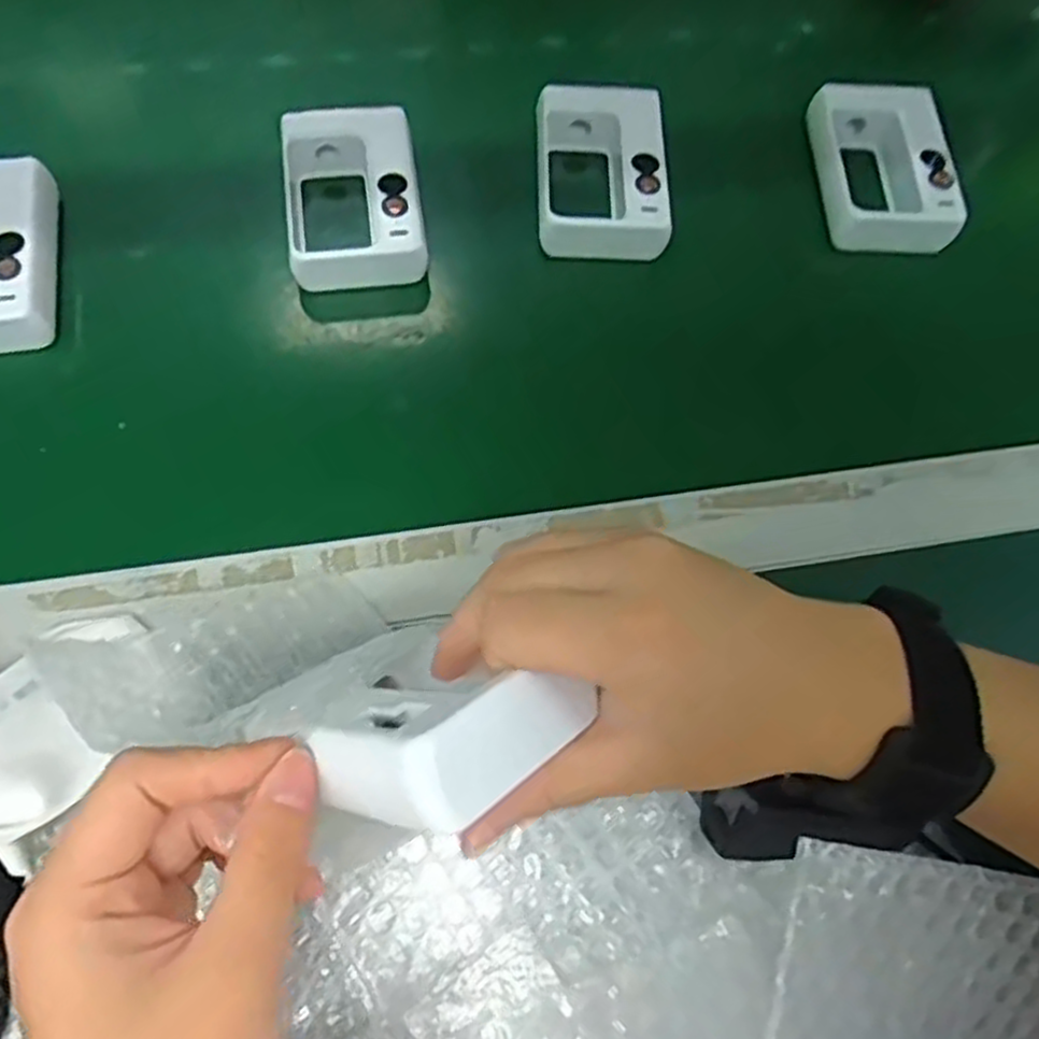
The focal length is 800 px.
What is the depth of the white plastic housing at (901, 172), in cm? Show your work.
Opposite edges: (887, 85), (887, 254)
Real size ≈ 9.4 cm
Size in pixels = 254 − 85 = 169 px
Depth = focal length × real size ÷ size in pixels = 800 × 9.4 ÷ 169 = 44.5 cm
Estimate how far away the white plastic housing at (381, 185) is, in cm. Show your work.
Opposite edges: (354, 107), (354, 289)
Real size ≈ 9.3 cm
Size in pixels = 289 − 107 = 182 px
Depth = focal length × real size ÷ size in pixels = 800 × 9.3 ÷ 182 = 40.9 cm
